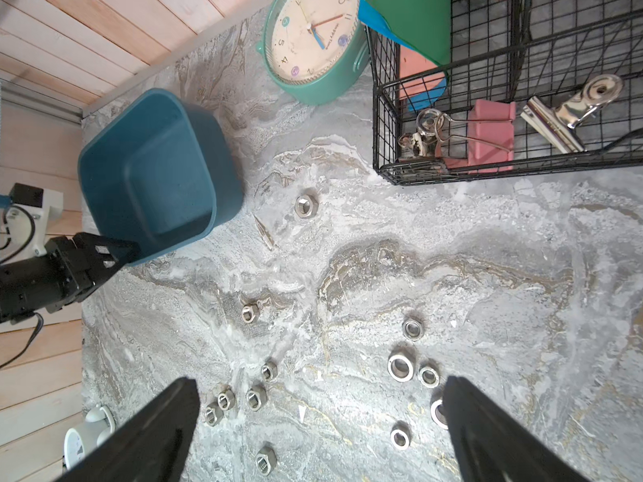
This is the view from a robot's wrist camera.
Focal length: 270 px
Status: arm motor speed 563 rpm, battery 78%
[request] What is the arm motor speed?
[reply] The arm motor speed is 563 rpm.
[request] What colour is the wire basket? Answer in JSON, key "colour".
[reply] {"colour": "black"}
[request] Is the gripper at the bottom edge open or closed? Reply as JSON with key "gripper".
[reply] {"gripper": "open"}
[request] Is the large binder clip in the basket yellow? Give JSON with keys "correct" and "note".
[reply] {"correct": false, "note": "The large binder clip is pink, not yellow."}
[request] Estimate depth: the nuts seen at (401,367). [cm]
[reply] 26.5 cm
